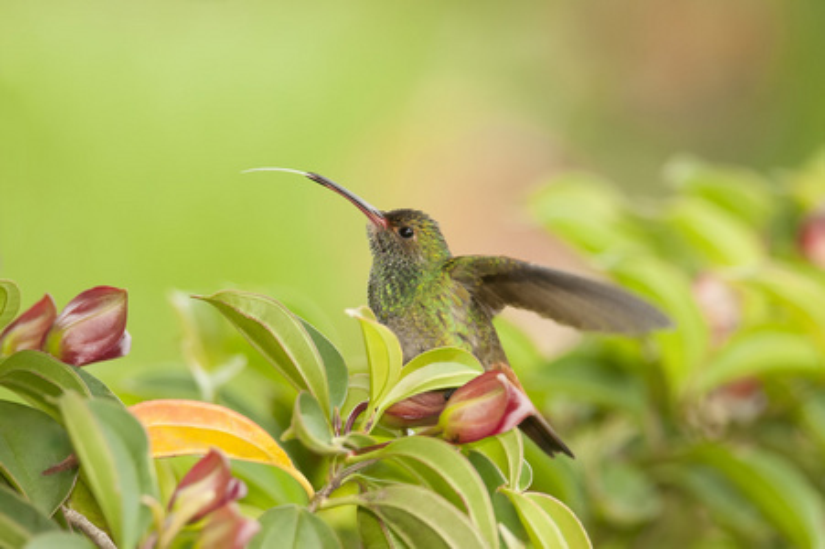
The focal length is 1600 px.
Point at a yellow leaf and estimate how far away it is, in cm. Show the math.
Location: (211, 432)
Edges: (130, 409), (311, 485)
Span in pixels = √((311 − 130)² + (485 − 409)²) = 196 px
Actual span ≈ 3.8 cm
Depth = focal length × actual span / span in pixels = 1600 × 3.8 / 196 = 31.0 cm
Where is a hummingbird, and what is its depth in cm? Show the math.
Location: (478, 297)
Edges: (255, 169), (668, 326)
Span in pixels = √((668 − 255)² + (326 − 169)²) = 442 px
Actual span ≈ 10.6 cm
Depth = focal length × actual span / span in pixels = 1600 × 10.6 / 442 = 38.4 cm
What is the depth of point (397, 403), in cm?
33.3
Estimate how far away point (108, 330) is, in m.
0.314
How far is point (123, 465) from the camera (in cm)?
27.9
